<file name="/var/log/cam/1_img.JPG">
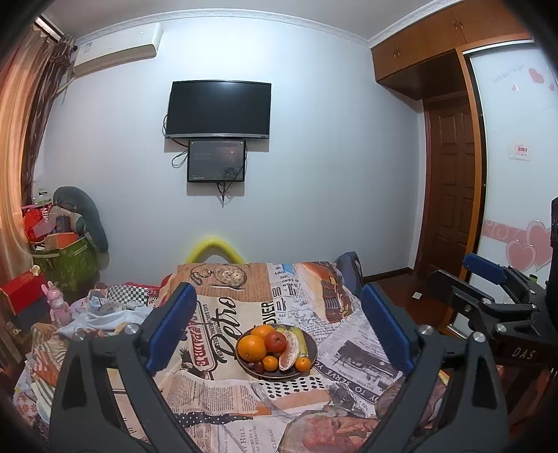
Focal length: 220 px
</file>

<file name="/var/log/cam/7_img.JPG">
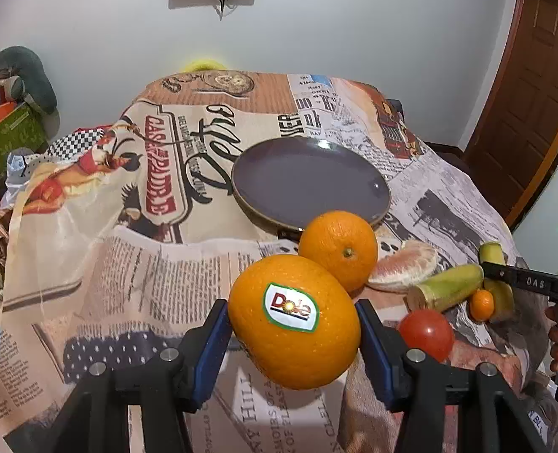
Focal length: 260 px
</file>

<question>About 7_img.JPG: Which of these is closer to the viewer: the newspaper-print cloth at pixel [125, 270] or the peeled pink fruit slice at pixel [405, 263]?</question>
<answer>The newspaper-print cloth</answer>
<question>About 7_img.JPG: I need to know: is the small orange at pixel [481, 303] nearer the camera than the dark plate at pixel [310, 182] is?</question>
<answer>Yes</answer>
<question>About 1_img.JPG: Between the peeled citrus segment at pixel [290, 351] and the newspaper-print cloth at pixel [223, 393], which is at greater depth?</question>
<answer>The peeled citrus segment</answer>
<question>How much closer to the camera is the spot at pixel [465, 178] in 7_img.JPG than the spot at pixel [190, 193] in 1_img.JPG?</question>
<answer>994 mm</answer>
